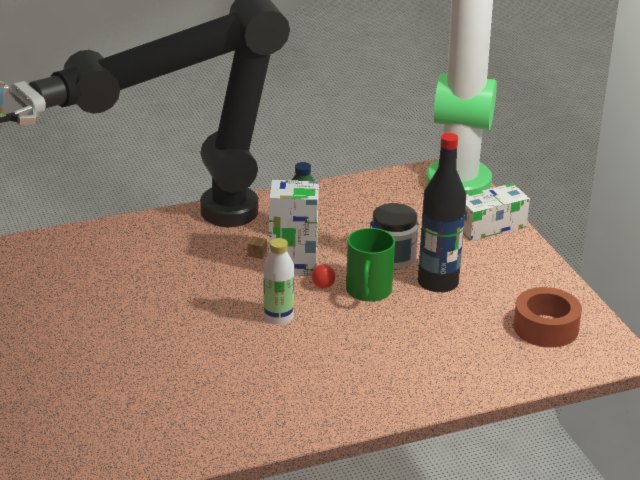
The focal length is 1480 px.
Quick one: depth of the ball near x=323, y=276?
A: 2.66 meters
B: 1.38 meters
A: 2.66 meters
I'd like to know the distance between the point at x=451, y=241 and the ball near x=323, y=276.
A: 0.03 meters
B: 0.24 meters
C: 0.12 meters
D: 0.06 meters
B: 0.24 meters
Between the point at x=534, y=289 and the bottle near x=442, y=223, how far is it?
A: 0.40 meters
B: 0.20 meters
B: 0.20 meters
what's the real distance the point at x=596, y=423 to the mug near x=370, y=264
A: 1.13 meters
B: 0.65 meters
C: 3.36 meters
D: 1.94 meters
A: 1.13 meters
Guess how far the box near x=495, y=212 is from the lens.
A: 2.83 meters
B: 1.36 meters
C: 0.65 meters
D: 5.89 meters
A: 2.83 meters
I'd like to know the distance between the point at x=443, y=202 and the box near x=495, y=212.
A: 0.27 meters
B: 0.48 meters
C: 0.15 meters
A: 0.27 meters
